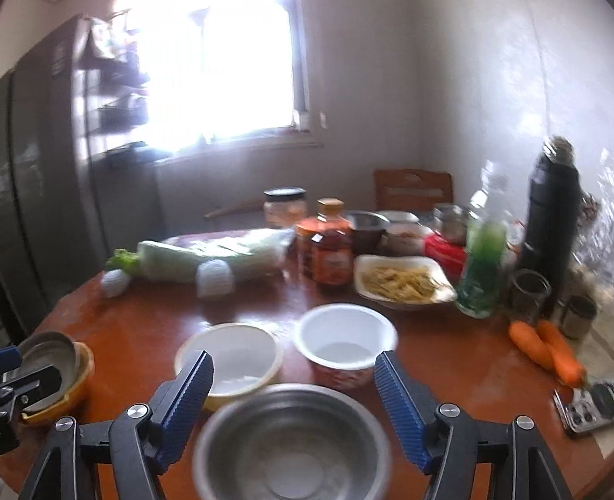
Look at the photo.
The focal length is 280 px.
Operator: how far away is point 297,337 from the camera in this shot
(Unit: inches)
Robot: 11.0 in
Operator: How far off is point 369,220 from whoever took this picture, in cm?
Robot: 69.8 cm
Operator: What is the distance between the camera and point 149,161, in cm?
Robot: 104.9 cm
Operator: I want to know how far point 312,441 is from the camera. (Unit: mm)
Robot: 206 mm
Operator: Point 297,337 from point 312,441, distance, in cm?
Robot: 11.0 cm
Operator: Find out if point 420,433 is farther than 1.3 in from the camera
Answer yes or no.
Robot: yes
